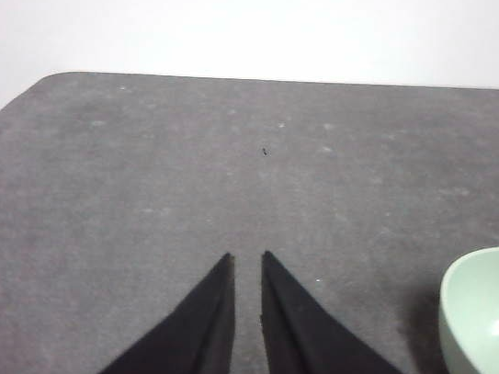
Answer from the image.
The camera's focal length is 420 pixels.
Seen from the gripper's frame, the fingertips reach the bowl at <494, 312> by moving 6 in right, 4 in down and 4 in forward.
